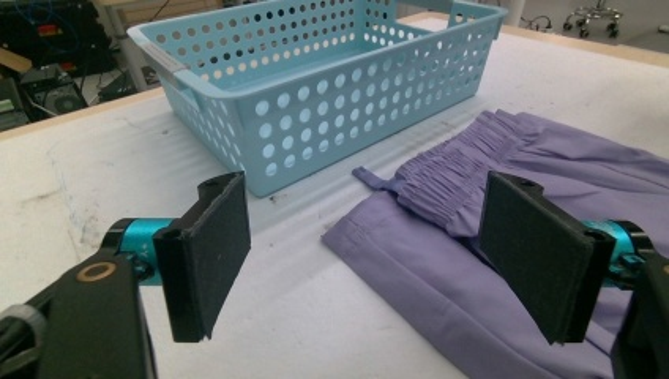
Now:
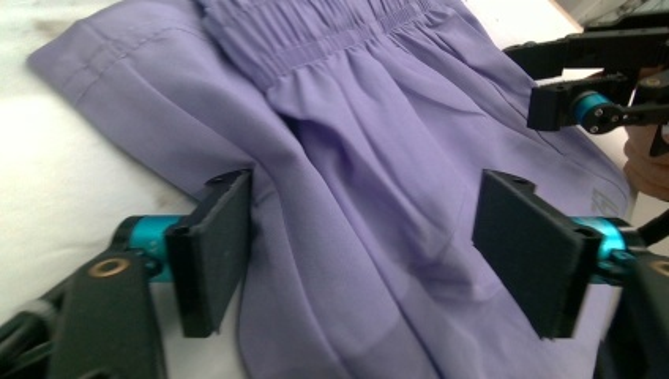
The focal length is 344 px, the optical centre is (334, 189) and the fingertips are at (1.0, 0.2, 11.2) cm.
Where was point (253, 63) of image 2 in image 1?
[432, 213]
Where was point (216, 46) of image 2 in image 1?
[407, 210]
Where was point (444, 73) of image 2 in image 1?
[553, 172]
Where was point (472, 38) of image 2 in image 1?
[566, 138]
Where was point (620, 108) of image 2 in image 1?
out of view
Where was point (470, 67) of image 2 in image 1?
[573, 159]
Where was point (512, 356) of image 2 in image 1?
out of view
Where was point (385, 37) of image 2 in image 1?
[500, 166]
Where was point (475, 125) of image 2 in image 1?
[595, 201]
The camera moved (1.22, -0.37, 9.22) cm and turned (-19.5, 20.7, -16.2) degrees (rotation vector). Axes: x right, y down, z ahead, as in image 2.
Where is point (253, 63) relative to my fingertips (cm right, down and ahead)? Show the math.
Same point in image 1: (432, 213)
Lens distortion: small
With the camera's turn undone = (432, 213) rotated by (19.5, -20.7, 16.2) degrees = (313, 104)
Parallax in x = 313 - 253 = 60 px
Pixels from centre = 313 - 334 = -21 px
Depth = (focal length · move right - pixels from centre · move ahead) / parallax = (344 · 1.22 - (-21) · 9.22) / 60 = (419.68 - (-193.62)) / 60 = 613.3 / 60 = 10.2 cm
Right of the camera = (x - centre x) · depth / focal length = (253 - 334) · 10.2 / 344 = -2.4 cm
Down from the camera = (y - centre y) · depth / focal length = (63 - 189) · 10.2 / 344 = -3.7 cm
Offset = (right, down, depth) - fingertips = (-2.4, -3.7, 10.2) - (1.0, 0.2, 11.2) = (-3.4, -3.9, -1.0) cm
Would closing now pinch that exact spot? no
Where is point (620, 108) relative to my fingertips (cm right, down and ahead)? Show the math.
Same point in image 1: out of view, so can't triangulate
Depth by eye ≈ 15.7 cm
Right of the camera ≈ 13.2 cm
Down from the camera ≈ -3.8 cm
Offset = (right, down, depth) - fingertips = (13.2, -3.8, 15.7) - (1.0, 0.2, 11.2) = (12.2, -4.0, 4.5) cm
Would closing now pinch that exact spot? no
